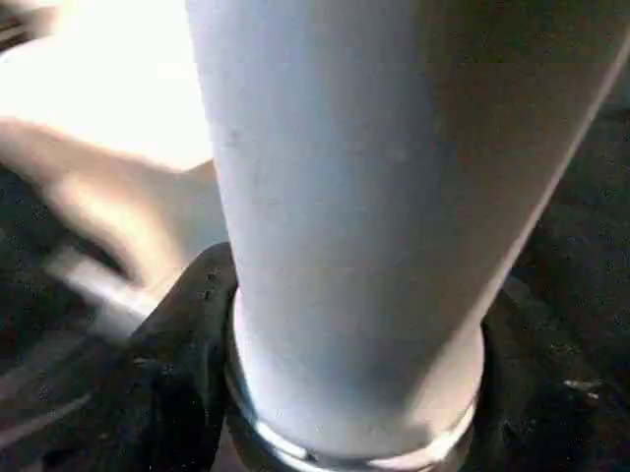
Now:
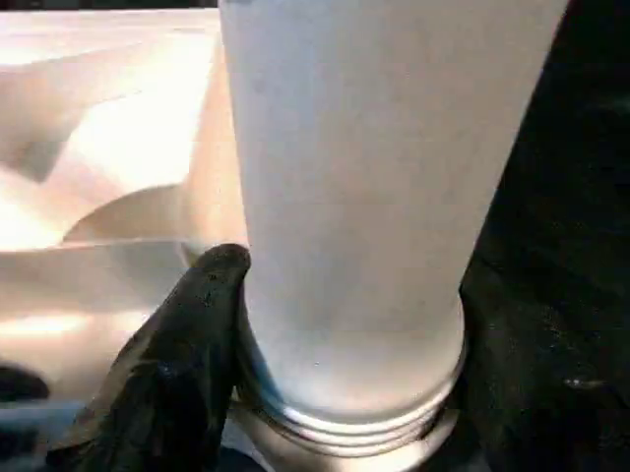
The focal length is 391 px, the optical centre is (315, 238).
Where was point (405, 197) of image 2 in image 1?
out of view
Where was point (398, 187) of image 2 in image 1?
out of view
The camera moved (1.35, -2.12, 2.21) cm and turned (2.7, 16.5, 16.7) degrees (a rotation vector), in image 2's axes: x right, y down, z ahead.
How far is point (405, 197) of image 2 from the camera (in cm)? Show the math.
In image 1: out of view, so can't triangulate
Depth ≈ 4.4 cm
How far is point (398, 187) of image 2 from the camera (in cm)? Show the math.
In image 1: out of view, so can't triangulate
Depth ≈ 4.3 cm
